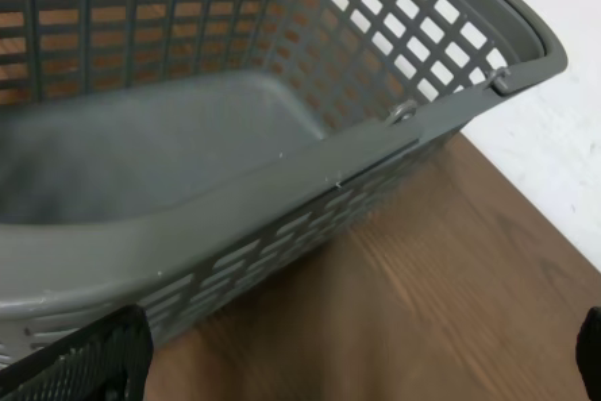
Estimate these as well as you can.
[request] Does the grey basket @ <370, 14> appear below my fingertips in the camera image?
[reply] no
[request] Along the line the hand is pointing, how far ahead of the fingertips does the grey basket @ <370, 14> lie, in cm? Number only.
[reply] 40.2
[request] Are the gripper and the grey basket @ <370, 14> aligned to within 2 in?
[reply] yes
